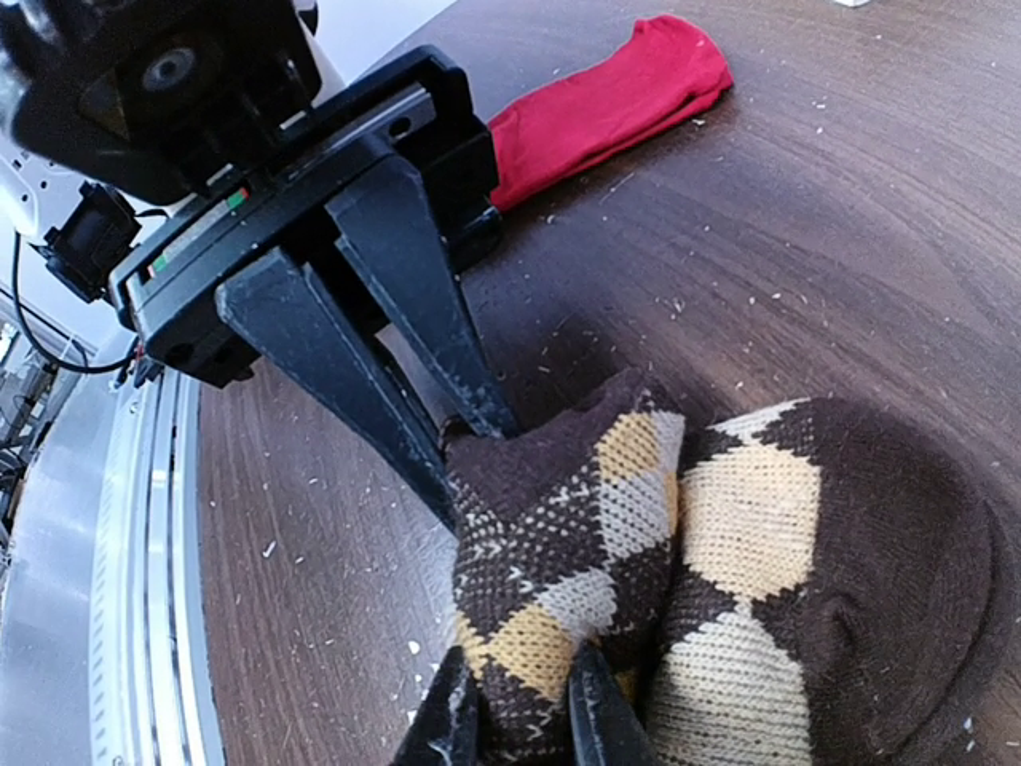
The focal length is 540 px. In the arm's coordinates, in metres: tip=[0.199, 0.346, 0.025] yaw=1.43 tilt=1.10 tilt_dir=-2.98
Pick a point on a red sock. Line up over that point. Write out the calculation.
Red sock: pixel (667, 75)
Where the gripper would land: (580, 674)
Error right in the image ≈ 0.063 m
Error up in the image ≈ 0.205 m
Image right, in the arm's axes = (cos(yaw), sin(yaw)) = (cos(1.43), sin(1.43)) = (0.140, 0.990)
Image up, in the arm's axes = (-sin(yaw), cos(yaw)) = (-0.990, 0.140)
Move = error right * image right + error up * image up = 0.063 * (0.140, 0.990) + 0.205 * (-0.990, 0.140) = (-0.194, 0.091) m
Target = tip + move = (0.199, 0.346) + (-0.194, 0.091) = (0.005, 0.437) m
Distance to move = sqrt((-0.194)^2 + 0.091^2) = 0.214 m
Lined up to begin with (within 0.02 m)? 0.214 >= 0.02, so no
